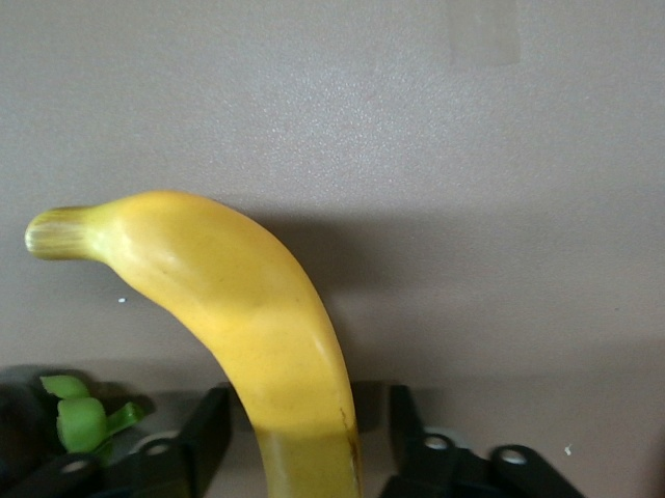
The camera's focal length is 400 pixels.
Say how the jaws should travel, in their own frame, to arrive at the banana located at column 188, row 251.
Left by 3.2 centimeters, then up by 6.7 centimeters, then back by 4.4 centimeters.

